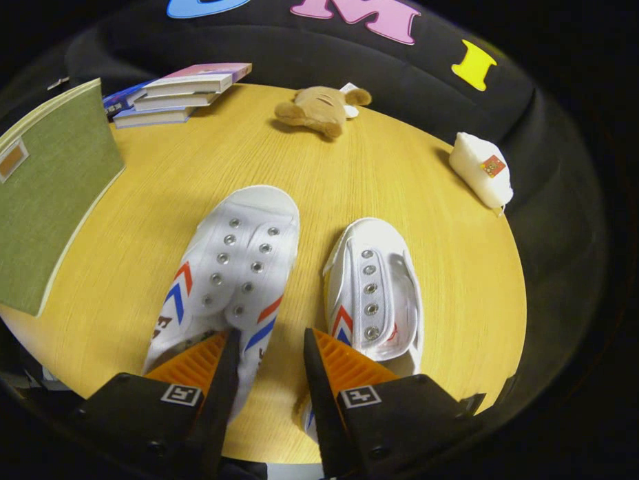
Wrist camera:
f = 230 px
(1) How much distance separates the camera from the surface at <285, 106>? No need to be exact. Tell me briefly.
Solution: Looks like 31 centimetres.
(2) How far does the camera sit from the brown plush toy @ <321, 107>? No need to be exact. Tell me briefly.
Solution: Estimated at 33 centimetres.
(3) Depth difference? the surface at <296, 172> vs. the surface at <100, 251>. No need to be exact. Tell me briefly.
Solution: About 13 centimetres.
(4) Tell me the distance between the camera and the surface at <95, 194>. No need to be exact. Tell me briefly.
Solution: Depth: 18 centimetres.
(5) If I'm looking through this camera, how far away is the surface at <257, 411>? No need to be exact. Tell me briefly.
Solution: It's roughly 13 centimetres from the lens.
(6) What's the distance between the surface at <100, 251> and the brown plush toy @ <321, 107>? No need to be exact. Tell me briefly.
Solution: Close to 41 centimetres.
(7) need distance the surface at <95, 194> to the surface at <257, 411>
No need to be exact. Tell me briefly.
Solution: Straight line: 35 centimetres.
